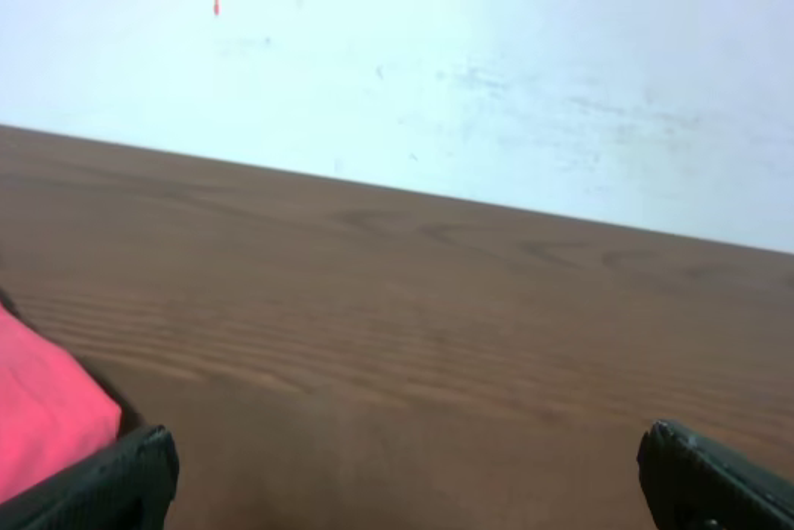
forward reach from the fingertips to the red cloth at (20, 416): 3.7 in.
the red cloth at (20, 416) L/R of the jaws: Left.
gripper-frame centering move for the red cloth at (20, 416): Left 6.7 in and down 3.1 in.
